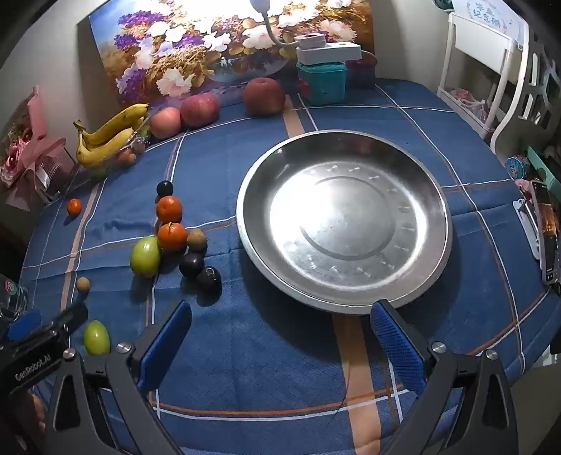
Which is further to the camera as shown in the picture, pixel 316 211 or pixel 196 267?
pixel 316 211

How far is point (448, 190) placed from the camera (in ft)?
0.78

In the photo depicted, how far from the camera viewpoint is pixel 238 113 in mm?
392

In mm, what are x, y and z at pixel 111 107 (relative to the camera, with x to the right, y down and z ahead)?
(-404, -297, 352)

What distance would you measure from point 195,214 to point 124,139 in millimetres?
262

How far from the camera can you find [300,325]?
18.4 cm

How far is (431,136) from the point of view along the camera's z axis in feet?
0.99

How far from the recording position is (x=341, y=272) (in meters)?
0.21

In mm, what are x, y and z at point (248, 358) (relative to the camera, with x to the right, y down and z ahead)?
(-29, 119, 173)

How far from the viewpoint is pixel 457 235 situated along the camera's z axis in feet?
0.67

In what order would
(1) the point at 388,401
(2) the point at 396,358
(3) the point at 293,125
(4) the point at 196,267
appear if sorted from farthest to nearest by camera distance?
(3) the point at 293,125
(4) the point at 196,267
(1) the point at 388,401
(2) the point at 396,358

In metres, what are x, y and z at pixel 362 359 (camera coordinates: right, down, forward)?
(0.073, 0.116, 0.159)

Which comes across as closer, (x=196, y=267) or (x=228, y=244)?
(x=196, y=267)

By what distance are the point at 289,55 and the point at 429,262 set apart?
442mm

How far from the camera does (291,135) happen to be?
0.32 m

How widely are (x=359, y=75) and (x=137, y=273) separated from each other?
549 millimetres

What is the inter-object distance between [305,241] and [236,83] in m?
0.38

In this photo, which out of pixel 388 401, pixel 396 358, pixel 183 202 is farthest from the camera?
pixel 183 202

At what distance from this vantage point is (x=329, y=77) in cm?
32.0

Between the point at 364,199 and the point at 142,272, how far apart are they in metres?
0.27

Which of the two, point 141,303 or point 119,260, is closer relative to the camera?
point 141,303

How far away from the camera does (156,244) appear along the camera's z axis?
226 millimetres

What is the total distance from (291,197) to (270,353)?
0.572 ft
